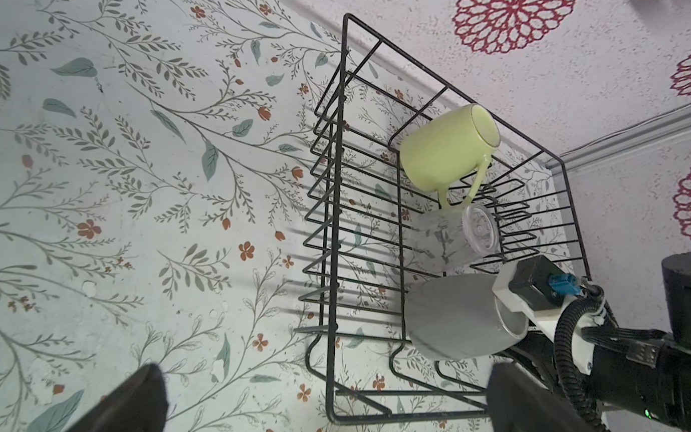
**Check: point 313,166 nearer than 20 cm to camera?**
No

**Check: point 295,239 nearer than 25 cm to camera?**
No

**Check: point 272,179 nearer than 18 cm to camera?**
No

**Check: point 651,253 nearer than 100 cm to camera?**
Yes

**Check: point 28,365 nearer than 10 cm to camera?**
No

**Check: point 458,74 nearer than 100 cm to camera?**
Yes

